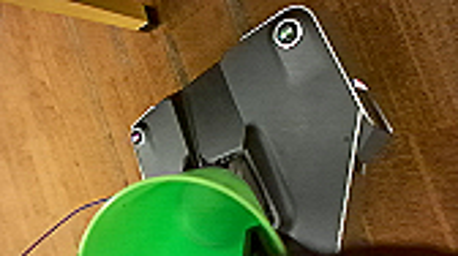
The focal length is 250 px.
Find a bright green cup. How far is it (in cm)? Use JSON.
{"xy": [186, 213], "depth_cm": 16.6}
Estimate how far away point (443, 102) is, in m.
0.597
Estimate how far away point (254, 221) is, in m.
0.152
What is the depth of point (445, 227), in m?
0.628
